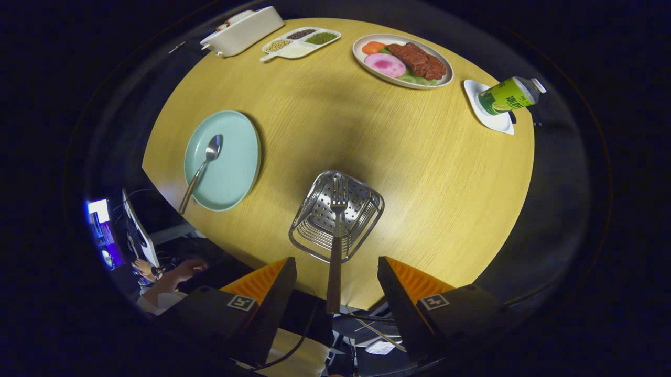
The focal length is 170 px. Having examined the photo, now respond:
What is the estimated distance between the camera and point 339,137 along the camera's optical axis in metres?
0.26

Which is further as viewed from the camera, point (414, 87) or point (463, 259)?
point (463, 259)

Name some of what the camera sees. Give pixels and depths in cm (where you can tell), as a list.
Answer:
- small white saucer (495, 121)
- green bottle (511, 95)
- spoon (213, 148): 26.0 cm
- dish (361, 55)
- plate (236, 162): 26.5 cm
- lit screen (99, 228)

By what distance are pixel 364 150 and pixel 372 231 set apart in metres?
0.15

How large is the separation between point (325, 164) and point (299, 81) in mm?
202

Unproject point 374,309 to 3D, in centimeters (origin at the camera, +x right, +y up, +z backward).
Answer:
(7.4, -28.5, -28.9)

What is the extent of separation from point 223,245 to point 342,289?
10.73 inches

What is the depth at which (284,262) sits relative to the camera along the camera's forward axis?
127 mm

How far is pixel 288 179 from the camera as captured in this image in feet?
0.88

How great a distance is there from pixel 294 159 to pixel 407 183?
187 mm

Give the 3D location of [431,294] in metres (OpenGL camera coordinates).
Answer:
(0.055, -0.067, -0.075)

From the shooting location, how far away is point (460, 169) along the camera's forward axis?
0.25 m

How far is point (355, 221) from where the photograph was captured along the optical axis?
262mm

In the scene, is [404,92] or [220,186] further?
[220,186]

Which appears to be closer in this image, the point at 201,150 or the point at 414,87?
the point at 414,87

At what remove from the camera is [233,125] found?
0.25 metres

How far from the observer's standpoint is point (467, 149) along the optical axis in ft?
0.81

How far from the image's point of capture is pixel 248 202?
27.6cm
